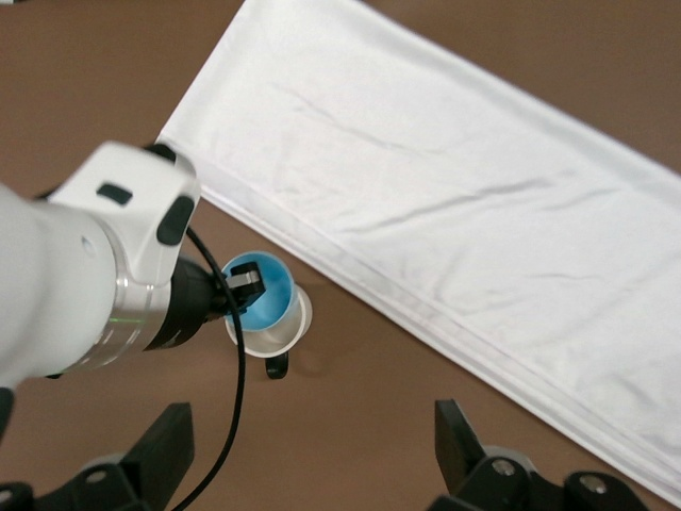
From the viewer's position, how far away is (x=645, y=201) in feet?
1.75

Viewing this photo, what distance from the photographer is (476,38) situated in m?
0.57

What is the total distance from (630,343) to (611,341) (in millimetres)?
23

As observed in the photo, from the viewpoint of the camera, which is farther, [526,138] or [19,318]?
[526,138]

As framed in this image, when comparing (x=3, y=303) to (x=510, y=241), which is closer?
(x=3, y=303)

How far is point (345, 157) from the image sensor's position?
56.5 centimetres

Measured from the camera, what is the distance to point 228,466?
1.748ft

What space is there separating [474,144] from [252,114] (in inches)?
12.21

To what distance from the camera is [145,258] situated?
218mm

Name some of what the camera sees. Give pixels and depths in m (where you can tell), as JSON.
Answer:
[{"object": "cup", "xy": [268, 296]}, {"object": "mug", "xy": [285, 339], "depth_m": 0.478}]

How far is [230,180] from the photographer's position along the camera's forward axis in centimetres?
57.5

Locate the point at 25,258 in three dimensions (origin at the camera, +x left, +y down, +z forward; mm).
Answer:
(128, 0, 164)

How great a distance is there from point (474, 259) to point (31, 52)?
28.48 inches

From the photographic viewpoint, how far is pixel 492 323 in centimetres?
53.0

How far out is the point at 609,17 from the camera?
0.57m

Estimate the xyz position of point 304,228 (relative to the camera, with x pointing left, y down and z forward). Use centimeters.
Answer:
(5.2, -3.9, 56.0)

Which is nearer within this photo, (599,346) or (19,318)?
(19,318)

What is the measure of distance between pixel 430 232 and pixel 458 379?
0.19 meters
